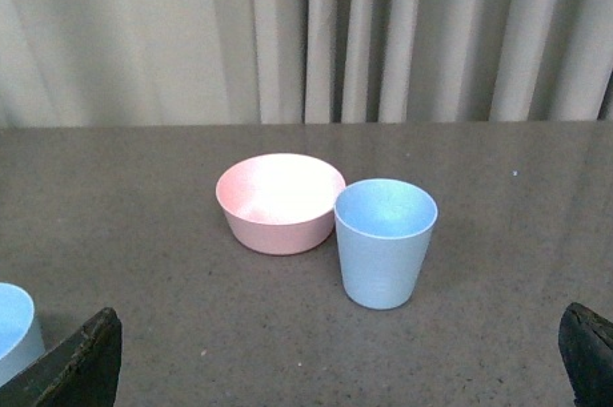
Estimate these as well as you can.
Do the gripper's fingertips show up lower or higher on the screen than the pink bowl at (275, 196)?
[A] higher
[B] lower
[B]

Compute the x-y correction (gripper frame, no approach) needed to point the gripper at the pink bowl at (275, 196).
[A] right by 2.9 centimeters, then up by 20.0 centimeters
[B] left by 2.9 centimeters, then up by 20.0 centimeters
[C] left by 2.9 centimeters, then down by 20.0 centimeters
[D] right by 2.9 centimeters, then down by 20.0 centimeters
[C]

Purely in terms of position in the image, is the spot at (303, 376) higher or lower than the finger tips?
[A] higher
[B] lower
[B]

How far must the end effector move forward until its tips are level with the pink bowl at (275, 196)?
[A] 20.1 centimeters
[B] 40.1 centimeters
[B]

